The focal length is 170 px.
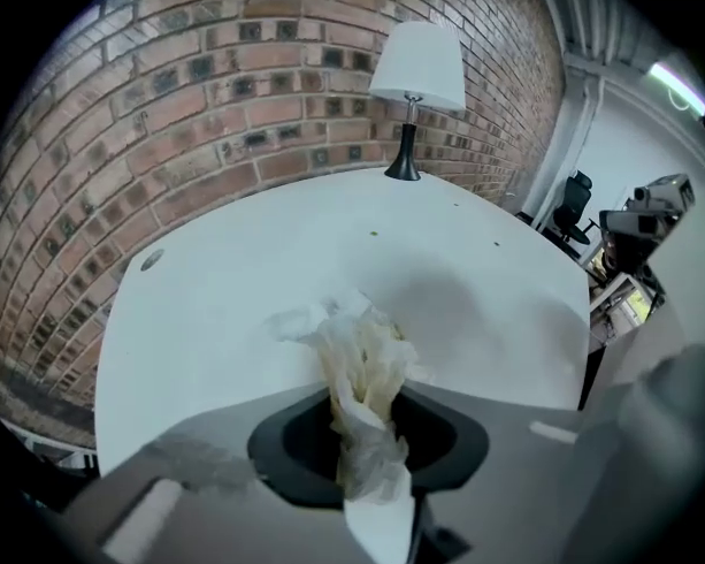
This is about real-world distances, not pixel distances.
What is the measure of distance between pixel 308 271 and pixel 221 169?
33.2 centimetres

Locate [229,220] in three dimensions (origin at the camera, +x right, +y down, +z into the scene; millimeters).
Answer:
(-223, -114, 274)

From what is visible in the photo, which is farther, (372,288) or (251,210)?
(251,210)

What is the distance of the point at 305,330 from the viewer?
0.130 metres

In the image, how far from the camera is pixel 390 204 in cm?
29.4

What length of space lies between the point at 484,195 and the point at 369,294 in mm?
1403

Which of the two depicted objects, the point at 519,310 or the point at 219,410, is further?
the point at 519,310

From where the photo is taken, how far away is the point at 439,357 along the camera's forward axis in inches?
4.77

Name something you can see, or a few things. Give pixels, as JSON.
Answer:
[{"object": "brick wall", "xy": [215, 83]}, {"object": "lamp", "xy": [414, 83]}]

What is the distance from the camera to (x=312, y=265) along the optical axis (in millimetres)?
189

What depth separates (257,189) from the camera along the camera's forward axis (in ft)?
1.159

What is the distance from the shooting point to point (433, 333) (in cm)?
13.5

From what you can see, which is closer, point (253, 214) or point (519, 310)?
point (519, 310)

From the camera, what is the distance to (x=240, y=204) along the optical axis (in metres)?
0.321

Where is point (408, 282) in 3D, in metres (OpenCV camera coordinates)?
(0.057, 0.000, 0.172)

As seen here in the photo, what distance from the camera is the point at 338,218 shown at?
259 mm

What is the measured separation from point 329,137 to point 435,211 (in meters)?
0.313

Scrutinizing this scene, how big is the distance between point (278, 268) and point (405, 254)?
0.480 feet
